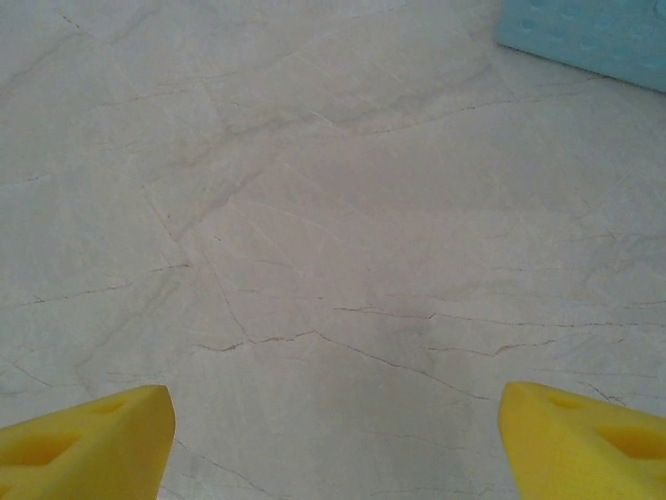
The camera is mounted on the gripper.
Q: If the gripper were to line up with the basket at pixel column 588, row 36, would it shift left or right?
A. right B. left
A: A.
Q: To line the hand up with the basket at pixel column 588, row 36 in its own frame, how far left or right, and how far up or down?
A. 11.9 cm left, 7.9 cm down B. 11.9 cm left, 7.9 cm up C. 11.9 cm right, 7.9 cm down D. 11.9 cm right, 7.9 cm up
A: D.
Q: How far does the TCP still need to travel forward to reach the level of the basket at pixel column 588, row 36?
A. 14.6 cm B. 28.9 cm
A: A.
